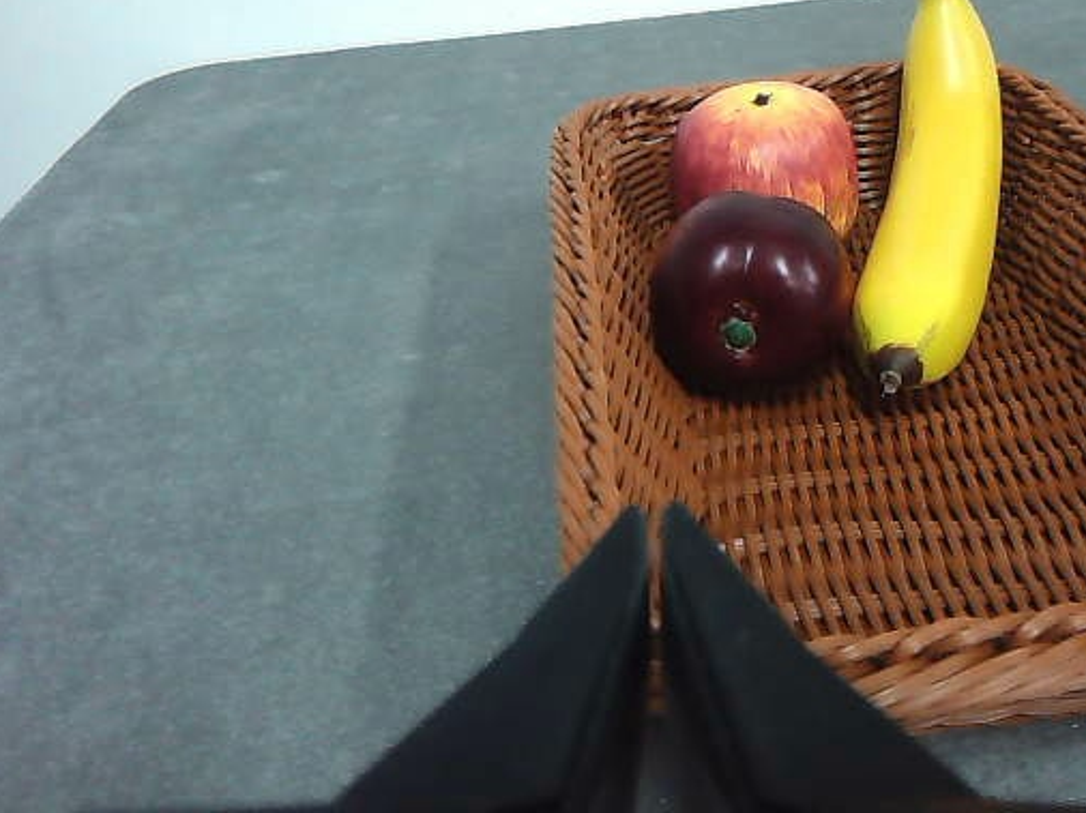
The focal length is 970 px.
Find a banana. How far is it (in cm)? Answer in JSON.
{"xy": [923, 282], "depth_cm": 29.7}
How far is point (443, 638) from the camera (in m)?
0.259
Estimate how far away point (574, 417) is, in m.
0.236
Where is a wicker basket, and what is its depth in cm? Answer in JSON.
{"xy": [1080, 524], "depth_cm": 26.6}
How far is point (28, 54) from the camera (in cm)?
66.6
